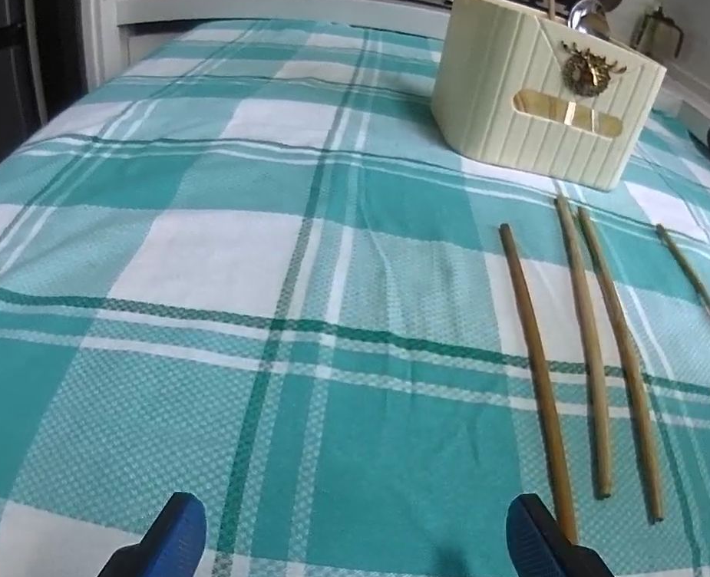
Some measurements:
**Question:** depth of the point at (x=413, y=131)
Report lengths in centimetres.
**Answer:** ~37.1 cm.

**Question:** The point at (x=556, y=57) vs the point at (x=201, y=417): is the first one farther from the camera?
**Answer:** Yes.

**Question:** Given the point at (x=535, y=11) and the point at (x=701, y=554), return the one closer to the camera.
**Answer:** The point at (x=701, y=554).

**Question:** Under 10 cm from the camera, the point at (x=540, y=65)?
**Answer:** No.

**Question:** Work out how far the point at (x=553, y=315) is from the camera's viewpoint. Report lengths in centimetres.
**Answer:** ~22.1 cm.

